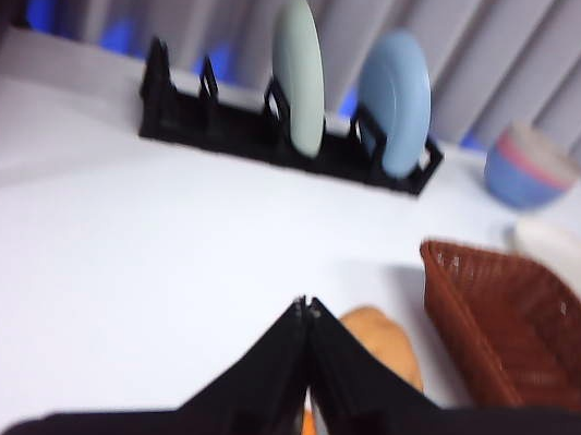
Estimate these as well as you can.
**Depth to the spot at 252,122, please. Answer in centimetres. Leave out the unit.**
65.8

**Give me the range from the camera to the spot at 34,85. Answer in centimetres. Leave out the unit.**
56.2

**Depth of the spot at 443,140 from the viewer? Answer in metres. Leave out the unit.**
0.955

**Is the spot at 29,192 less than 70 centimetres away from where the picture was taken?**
Yes

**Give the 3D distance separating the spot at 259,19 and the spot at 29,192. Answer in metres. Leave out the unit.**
0.443

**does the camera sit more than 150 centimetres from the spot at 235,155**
No

